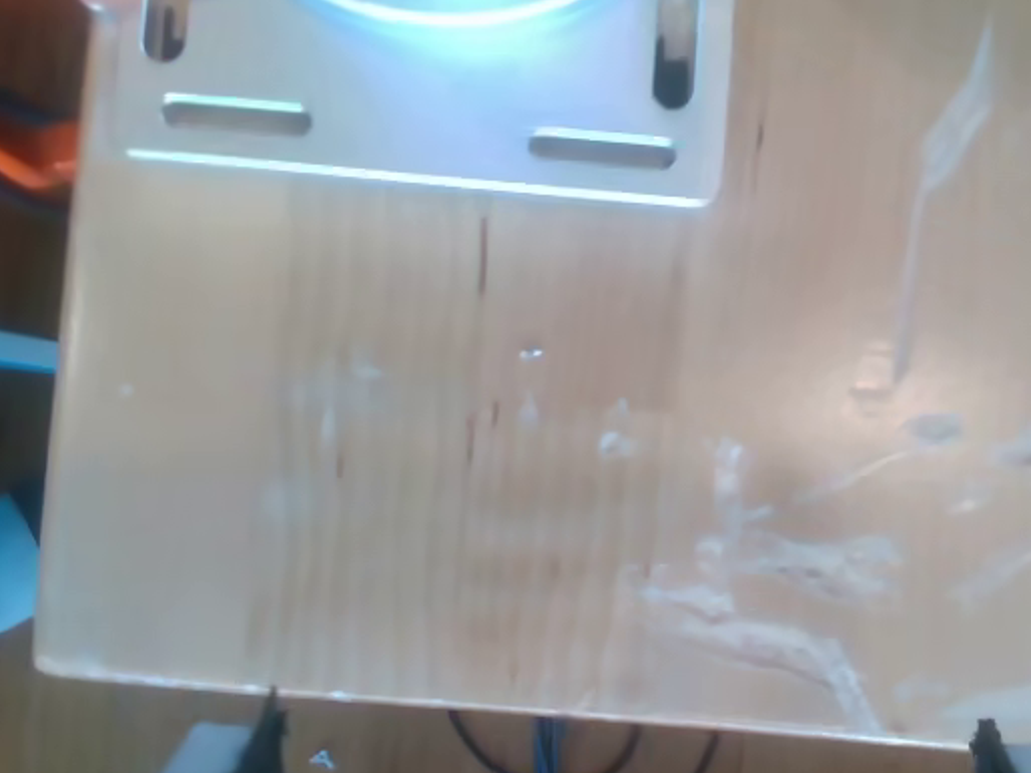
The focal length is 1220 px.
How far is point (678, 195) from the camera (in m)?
0.259
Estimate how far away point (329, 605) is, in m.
0.261
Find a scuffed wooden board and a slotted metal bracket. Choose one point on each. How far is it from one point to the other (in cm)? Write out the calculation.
Scuffed wooden board: pixel (580, 490), depth ≈ 26.3 cm
Slotted metal bracket: pixel (412, 119), depth ≈ 25.6 cm
Gap across the image ≈ 8.5 cm
Depth gap = 26.3 − 25.6 = 0.7 cm
Total distance = √(gap across the image² + depth gap²) = √(8.5² + 0.7²) = 8.5 cm
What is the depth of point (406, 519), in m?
0.262
